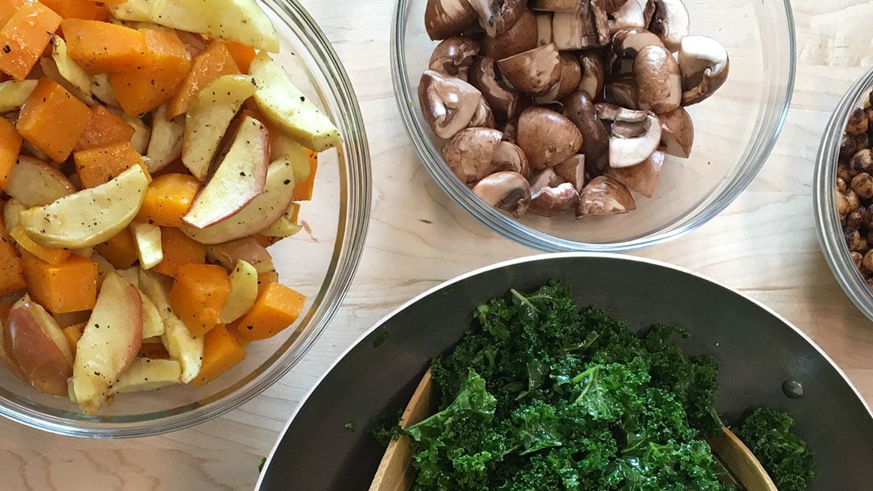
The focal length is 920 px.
Prompt: Tell me the distance from the viewpoint to the apple slice at (107, 342).
Response: 386 millimeters

Prompt: Estimate how far the sliced mushroom at (701, 67) lies from the apple slice at (107, 342) in the physical scene.
Response: 315 millimeters

Prompt: need distance point (701, 83) to the brown mushroom cap at (657, 80)
Response: 32 millimeters

Prompt: i need the depth for point (444, 164)
Response: 452 millimeters

